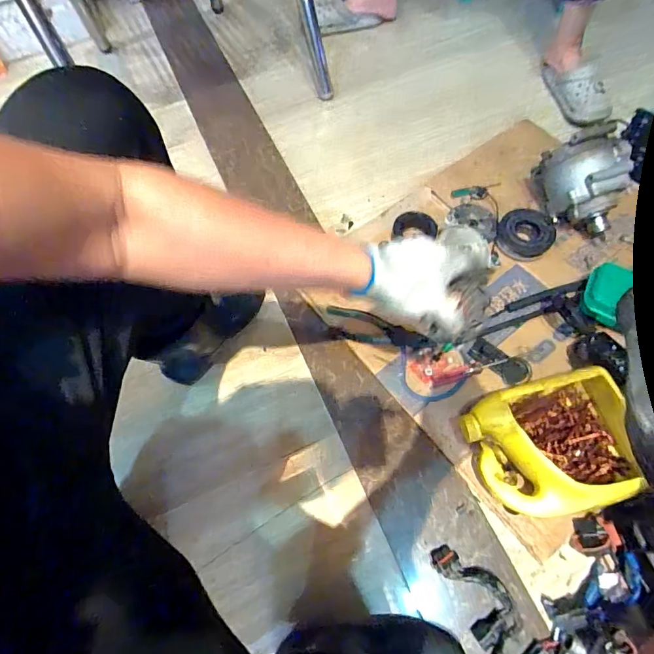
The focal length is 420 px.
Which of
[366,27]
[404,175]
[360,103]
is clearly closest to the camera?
[404,175]

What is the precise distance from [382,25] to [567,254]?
2.933ft

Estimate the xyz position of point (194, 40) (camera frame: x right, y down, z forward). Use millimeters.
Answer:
(-388, -841, 1218)

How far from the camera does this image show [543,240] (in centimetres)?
80.5

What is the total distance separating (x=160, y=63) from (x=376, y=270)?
1.166 m

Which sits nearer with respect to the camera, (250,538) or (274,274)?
(274,274)

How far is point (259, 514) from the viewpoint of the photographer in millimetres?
654

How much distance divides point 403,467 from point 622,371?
37.0 centimetres

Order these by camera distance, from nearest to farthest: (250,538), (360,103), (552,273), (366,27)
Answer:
(250,538), (552,273), (360,103), (366,27)

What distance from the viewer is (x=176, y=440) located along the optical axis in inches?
27.72

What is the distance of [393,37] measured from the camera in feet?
3.949

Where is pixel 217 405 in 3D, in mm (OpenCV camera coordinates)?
(-193, 137, 730)

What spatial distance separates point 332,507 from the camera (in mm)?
647

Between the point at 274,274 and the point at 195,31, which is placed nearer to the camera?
the point at 274,274

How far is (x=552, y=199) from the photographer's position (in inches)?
32.04

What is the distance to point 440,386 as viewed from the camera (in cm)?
70.7

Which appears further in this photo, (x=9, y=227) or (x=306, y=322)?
(x=306, y=322)

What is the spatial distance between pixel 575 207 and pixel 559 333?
0.244m

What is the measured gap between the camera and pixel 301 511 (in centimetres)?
65.0

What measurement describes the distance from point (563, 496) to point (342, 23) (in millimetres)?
1314

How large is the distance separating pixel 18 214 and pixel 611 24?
1.466m

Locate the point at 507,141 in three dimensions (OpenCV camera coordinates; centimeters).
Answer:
(41.9, -43.0, 96.3)

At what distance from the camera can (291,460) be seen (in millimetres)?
677
